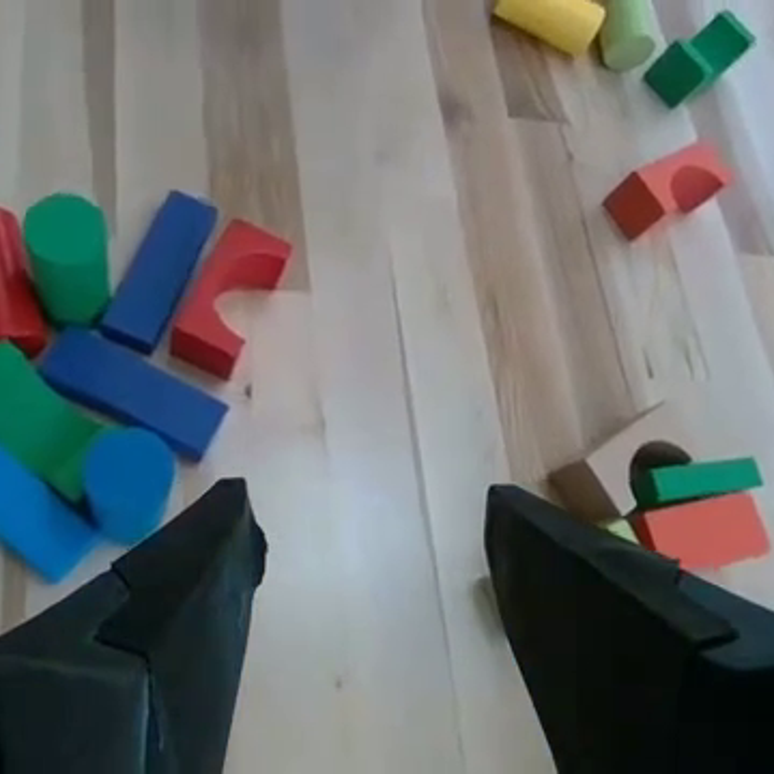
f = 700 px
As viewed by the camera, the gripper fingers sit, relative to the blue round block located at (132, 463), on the right.
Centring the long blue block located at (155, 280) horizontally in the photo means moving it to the right.
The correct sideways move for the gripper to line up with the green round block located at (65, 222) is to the left.
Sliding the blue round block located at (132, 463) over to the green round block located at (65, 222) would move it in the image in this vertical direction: up.
